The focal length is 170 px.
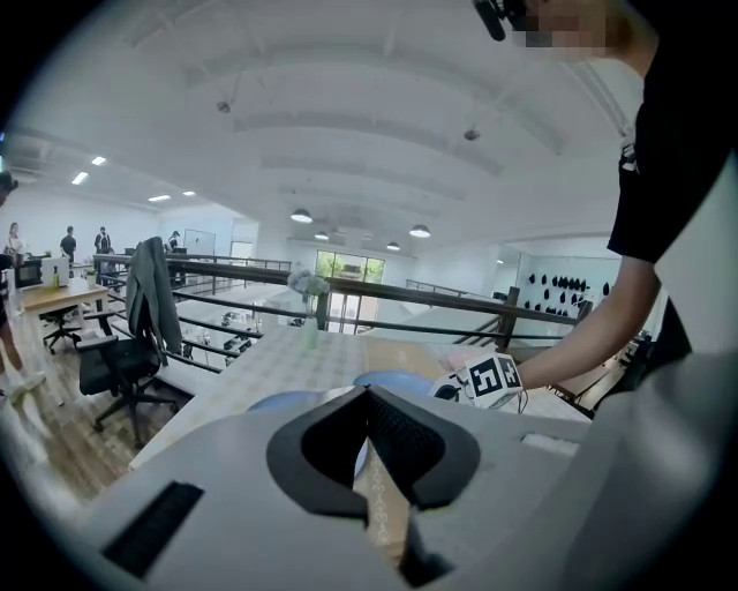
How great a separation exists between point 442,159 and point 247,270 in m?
3.744

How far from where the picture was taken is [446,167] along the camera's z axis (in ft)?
9.370

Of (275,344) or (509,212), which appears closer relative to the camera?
(275,344)

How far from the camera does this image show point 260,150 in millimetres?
2785

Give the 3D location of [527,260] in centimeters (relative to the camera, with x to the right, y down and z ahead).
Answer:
(412.6, -98.0, 354.4)

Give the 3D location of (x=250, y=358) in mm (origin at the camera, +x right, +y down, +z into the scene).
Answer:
(-396, 204, 508)

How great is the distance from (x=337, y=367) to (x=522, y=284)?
206.27 inches

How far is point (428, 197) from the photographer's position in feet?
12.915

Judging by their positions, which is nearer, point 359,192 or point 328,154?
point 328,154

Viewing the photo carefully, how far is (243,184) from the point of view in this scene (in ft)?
10.497

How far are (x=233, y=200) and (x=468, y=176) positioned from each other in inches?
211.01

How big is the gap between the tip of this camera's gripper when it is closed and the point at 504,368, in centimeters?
24.2

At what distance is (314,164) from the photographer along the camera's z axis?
328.0cm

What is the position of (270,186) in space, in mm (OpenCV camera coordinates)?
(-2640, -3020, 3881)

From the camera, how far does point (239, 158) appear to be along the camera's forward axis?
2.540 meters

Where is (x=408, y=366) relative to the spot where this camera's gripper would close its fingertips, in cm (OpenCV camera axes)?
(15.1, 21.5, 53.9)

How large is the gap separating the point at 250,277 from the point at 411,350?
952mm

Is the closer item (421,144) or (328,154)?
(421,144)

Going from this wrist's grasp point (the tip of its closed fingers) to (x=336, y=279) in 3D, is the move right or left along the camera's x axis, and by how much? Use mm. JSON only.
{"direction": "left", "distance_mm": 183}

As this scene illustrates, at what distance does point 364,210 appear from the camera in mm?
4675

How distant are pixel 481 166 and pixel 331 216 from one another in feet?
12.887

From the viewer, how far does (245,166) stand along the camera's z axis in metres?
2.835

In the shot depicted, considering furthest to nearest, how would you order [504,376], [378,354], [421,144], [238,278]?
1. [421,144]
2. [238,278]
3. [378,354]
4. [504,376]

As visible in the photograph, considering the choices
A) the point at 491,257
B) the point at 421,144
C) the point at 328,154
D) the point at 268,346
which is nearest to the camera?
the point at 268,346

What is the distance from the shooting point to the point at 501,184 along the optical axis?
267.5 cm

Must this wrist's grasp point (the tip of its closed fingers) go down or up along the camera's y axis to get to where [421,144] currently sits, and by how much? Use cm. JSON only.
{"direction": "up", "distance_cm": 281.3}

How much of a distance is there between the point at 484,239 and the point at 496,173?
1390 millimetres
